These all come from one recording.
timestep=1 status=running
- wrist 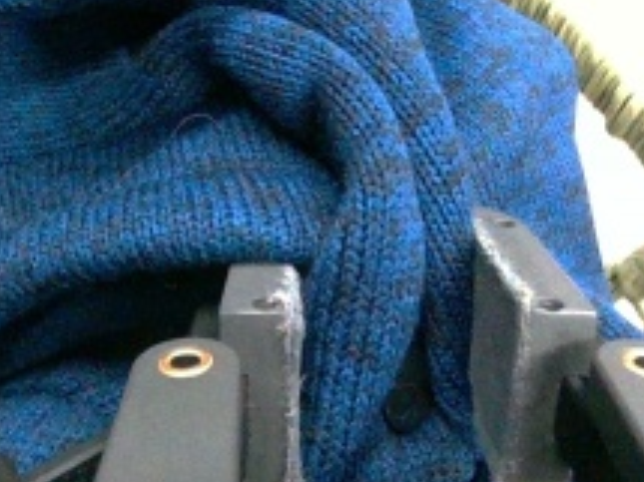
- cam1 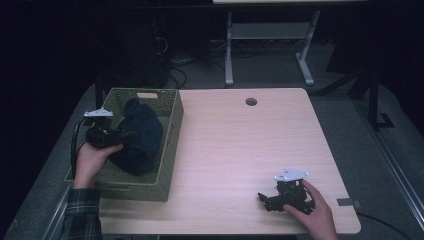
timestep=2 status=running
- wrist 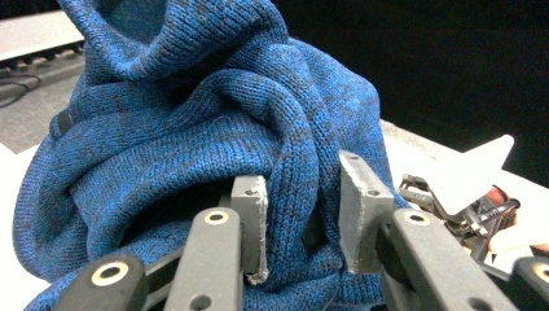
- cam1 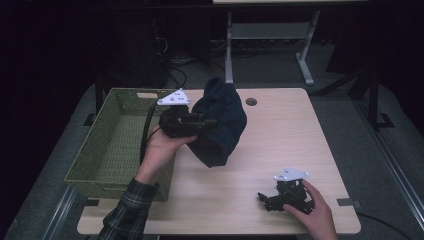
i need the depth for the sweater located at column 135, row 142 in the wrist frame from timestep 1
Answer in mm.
94 mm
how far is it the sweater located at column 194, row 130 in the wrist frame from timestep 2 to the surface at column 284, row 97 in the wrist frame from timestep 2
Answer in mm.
33 mm
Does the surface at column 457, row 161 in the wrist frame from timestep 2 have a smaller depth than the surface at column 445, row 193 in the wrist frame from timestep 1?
no
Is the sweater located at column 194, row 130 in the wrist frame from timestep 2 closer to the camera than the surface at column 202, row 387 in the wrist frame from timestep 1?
no
